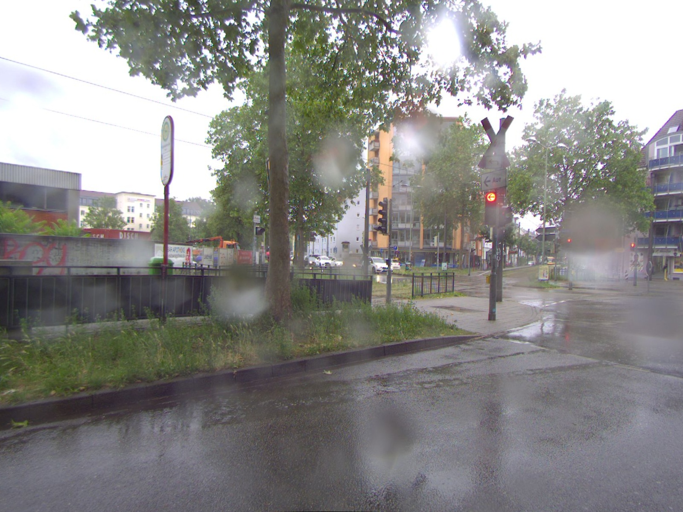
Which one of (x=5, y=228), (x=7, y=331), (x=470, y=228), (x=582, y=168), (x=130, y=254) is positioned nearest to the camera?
(x=7, y=331)

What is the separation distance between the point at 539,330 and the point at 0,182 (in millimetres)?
29598

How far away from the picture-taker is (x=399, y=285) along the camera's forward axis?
21.3 m

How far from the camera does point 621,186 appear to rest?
34.7 m

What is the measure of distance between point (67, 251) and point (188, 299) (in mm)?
11221

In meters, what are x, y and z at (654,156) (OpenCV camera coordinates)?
(34.17, -10.47, 46.91)

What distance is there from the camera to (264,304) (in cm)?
683

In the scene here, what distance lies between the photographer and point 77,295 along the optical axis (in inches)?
251

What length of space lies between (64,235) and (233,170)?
37.6 ft

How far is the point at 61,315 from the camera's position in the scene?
5.49m

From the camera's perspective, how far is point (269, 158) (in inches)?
280

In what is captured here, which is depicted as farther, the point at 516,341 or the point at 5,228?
the point at 5,228

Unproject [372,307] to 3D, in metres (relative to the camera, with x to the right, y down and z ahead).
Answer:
(0.66, 1.08, 9.22)

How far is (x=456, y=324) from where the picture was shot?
9062 millimetres

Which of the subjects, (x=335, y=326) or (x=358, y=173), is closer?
(x=335, y=326)

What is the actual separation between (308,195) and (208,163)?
932 cm

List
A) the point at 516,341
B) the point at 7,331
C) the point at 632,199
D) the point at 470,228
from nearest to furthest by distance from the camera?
the point at 7,331
the point at 516,341
the point at 470,228
the point at 632,199

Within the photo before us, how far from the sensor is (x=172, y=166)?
23.9 feet

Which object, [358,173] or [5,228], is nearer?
[5,228]

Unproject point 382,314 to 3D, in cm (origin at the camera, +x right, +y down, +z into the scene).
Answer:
(88, 121, 905)

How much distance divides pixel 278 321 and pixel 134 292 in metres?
2.49

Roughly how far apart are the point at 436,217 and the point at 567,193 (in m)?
19.9

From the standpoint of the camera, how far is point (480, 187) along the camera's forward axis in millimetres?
10939
